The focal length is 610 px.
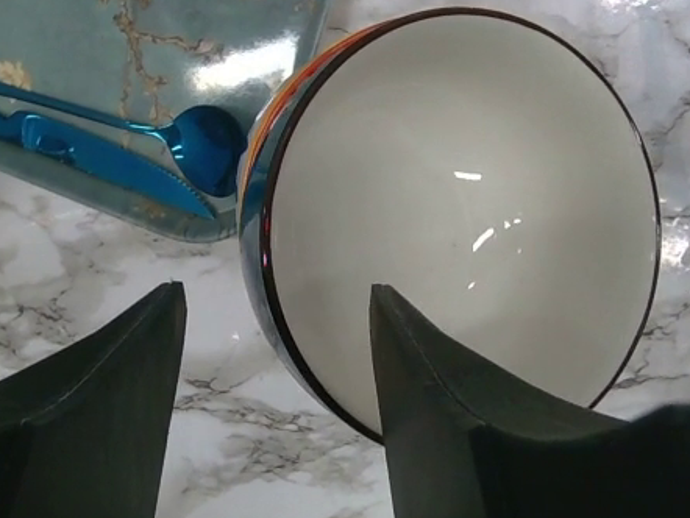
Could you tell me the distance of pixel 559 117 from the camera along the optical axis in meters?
0.169

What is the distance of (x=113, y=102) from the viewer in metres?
0.288

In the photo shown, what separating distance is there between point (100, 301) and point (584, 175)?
0.254 m

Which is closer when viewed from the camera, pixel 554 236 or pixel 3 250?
pixel 554 236

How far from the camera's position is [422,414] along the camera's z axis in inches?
3.33

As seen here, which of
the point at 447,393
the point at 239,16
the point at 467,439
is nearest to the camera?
the point at 467,439

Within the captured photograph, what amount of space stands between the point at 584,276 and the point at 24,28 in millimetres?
280

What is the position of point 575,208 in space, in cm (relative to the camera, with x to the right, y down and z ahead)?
(6.6, -1.5, 17.9)

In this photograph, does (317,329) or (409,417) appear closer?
(409,417)

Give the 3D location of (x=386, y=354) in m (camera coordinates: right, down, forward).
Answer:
(0.008, 0.018, 0.116)

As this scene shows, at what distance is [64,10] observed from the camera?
0.922 ft

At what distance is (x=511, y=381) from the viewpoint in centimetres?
9.2

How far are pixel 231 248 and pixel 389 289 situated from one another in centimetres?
17.0

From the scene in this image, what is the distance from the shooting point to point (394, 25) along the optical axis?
142mm

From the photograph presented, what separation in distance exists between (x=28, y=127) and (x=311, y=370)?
24.2 centimetres

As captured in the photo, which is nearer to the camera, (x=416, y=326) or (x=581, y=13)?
(x=416, y=326)

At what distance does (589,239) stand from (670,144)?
96mm

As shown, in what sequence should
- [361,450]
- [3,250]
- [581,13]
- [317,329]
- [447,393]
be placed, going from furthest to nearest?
[3,250] > [361,450] > [581,13] > [317,329] > [447,393]

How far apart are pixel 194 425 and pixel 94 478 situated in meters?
0.258

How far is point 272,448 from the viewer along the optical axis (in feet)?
1.056

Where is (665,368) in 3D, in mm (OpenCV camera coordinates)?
(134, 46, 268)

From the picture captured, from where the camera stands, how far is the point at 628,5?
23.6 centimetres

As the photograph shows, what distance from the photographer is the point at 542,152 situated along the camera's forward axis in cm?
17.4
